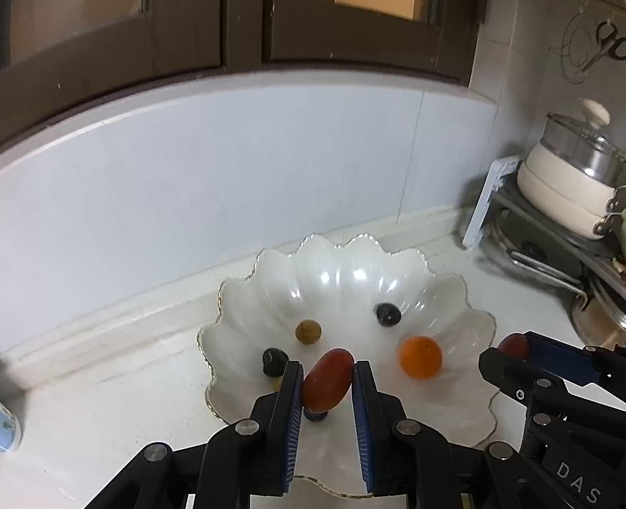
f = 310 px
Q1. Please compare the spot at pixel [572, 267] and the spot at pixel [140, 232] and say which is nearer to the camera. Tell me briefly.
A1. The spot at pixel [140, 232] is the nearer one.

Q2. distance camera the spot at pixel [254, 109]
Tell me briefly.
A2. Looks like 0.251 m.

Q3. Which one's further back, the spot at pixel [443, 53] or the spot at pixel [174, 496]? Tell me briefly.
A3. I'd go with the spot at pixel [443, 53].

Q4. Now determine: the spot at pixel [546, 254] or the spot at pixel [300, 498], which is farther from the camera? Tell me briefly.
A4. Farther: the spot at pixel [546, 254]

